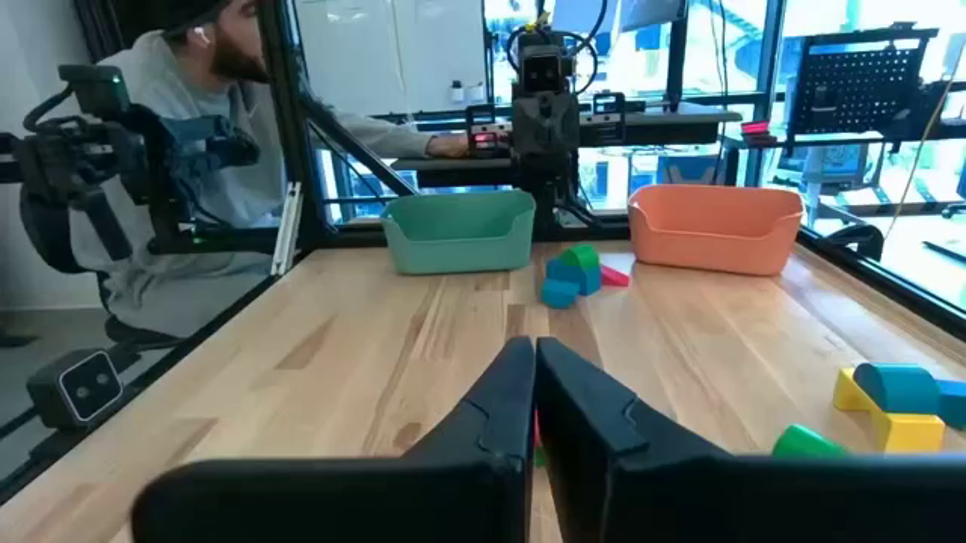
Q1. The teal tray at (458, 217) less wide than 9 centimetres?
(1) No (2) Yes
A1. (1)

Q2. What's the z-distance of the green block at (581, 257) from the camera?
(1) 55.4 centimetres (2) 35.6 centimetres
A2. (1)

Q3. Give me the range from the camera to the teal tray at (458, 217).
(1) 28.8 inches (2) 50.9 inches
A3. (1)

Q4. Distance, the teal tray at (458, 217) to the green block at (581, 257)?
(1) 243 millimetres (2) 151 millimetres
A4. (1)

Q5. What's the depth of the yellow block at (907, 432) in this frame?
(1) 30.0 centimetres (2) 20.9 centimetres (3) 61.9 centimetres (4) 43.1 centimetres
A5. (1)

